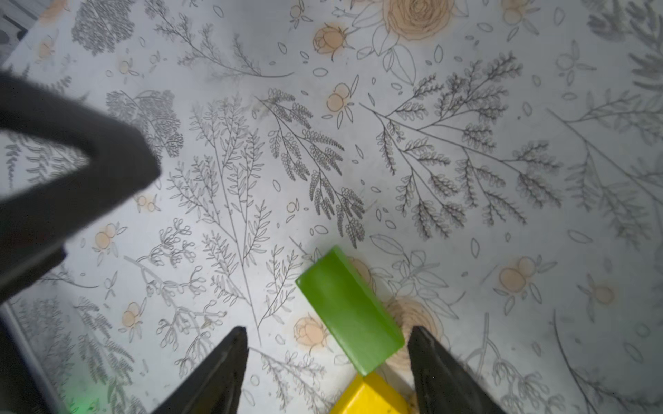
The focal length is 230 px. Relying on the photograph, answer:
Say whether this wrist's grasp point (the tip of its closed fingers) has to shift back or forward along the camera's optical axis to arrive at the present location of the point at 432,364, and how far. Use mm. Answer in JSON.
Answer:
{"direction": "back", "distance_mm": 20}

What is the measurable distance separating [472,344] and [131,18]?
30.8cm

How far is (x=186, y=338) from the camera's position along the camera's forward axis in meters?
0.158

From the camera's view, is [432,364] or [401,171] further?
[401,171]

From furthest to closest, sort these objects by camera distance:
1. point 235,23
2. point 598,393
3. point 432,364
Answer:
point 235,23 → point 598,393 → point 432,364

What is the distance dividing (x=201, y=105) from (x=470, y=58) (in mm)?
173

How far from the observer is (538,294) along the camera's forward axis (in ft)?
0.407

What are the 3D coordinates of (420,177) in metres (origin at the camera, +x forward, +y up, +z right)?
(0.136, 0.016, 0.054)

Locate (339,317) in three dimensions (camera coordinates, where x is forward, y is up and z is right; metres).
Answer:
(0.123, -0.055, 0.006)

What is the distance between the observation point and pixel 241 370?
8.9cm

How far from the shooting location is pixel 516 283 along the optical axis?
0.126 m

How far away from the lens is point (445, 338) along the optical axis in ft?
0.429

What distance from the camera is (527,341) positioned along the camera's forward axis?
12.4 centimetres

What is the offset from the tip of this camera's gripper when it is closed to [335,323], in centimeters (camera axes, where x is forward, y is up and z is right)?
(2.8, -0.7, 0.3)

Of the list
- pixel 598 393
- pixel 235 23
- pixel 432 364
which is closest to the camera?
pixel 432 364

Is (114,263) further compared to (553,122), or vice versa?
(114,263)

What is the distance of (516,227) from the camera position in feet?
0.416

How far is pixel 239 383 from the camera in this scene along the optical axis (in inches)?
3.46

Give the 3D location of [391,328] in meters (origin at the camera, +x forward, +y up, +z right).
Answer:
(0.120, -0.059, 0.033)

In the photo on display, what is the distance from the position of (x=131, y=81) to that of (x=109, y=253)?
11.9cm

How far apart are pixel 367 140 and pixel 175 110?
13.7 cm

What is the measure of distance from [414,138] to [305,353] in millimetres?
139

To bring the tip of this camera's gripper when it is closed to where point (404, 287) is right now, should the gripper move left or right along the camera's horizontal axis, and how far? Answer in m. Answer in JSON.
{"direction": "right", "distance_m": 0.044}

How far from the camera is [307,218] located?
147 millimetres

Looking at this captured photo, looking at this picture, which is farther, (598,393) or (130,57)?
(130,57)

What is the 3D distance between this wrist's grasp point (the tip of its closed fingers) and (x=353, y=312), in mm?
30
